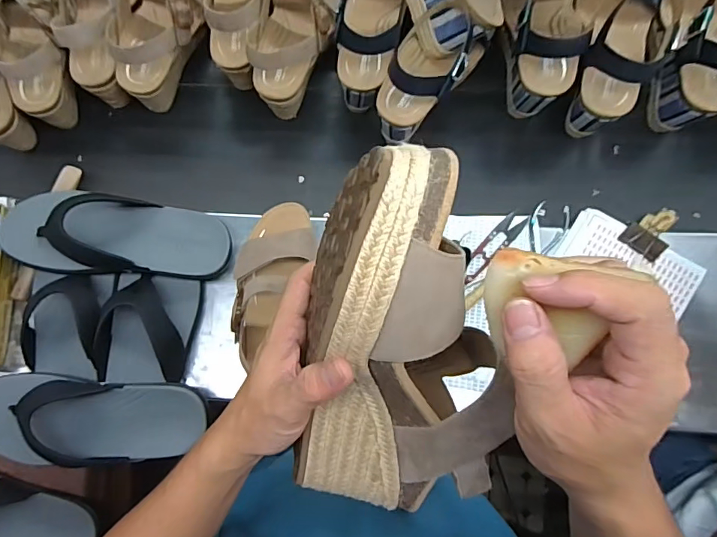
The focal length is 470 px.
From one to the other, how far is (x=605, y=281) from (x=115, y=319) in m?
0.53

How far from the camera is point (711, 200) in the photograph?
0.68 meters

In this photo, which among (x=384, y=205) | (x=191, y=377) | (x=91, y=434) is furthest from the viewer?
(x=191, y=377)

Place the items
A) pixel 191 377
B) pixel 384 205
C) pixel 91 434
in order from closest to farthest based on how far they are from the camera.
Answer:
pixel 384 205
pixel 91 434
pixel 191 377

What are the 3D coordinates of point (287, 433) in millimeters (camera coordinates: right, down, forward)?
(-42, 95, 256)

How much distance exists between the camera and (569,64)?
60.5 centimetres

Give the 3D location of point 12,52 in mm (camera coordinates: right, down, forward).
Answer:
(-434, -268, 564)

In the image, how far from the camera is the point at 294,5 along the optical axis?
654 millimetres

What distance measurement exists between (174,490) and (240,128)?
55.5 cm

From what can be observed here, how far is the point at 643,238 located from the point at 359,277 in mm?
533

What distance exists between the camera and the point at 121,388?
18.75 inches

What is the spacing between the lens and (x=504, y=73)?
26.96 inches

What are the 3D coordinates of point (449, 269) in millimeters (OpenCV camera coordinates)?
(37, 2, 204)

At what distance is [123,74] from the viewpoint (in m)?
0.57

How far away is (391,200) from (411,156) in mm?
22

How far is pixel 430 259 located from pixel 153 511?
0.24 meters

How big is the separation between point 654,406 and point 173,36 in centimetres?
60.2

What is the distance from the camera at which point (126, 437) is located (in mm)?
480

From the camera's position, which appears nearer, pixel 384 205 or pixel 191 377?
pixel 384 205

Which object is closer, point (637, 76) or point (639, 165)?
point (637, 76)

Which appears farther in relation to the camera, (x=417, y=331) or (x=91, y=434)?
(x=91, y=434)

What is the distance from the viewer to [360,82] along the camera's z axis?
0.59 metres

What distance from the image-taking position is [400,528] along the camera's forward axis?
294mm
